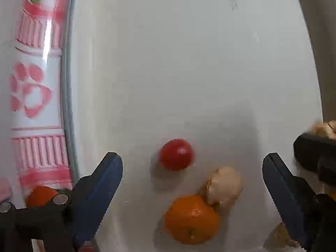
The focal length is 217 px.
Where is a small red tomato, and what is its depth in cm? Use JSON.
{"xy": [176, 154], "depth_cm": 13.9}
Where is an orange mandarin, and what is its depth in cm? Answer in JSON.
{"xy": [191, 218], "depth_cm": 12.3}
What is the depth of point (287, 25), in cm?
16.1
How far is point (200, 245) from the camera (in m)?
0.148
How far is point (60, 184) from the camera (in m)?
0.148
